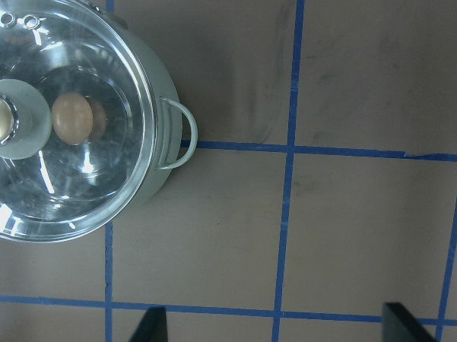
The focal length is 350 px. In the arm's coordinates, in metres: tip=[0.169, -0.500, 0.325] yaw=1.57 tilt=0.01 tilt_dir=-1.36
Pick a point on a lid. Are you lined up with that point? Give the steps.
Lid: pixel (78, 119)
Going straight down, the gripper lands at: (257, 202)
Gap right in the picture ≈ -0.197 m
Gap up in the picture ≈ 0.109 m
Picture right, in the arm's axes = (cos(yaw), sin(yaw)) = (cos(1.57), sin(1.57)) = (0.001, 1.000)
Picture up, in the arm's axes = (-sin(yaw), cos(yaw)) = (-1.000, 0.001)
Move = gap right × picture right + gap up × picture up = -0.197 × (0.001, 1.000) + 0.109 × (-1.000, 0.001) = (-0.109, -0.197) m
Target = tip + move = (0.169, -0.500) + (-0.109, -0.197) = (0.060, -0.697) m
Distance to move = √((-0.109)² + (-0.197)²) = 0.225 m
Lined up (within 0.02 m)? 0.225 ≥ 0.02, so no
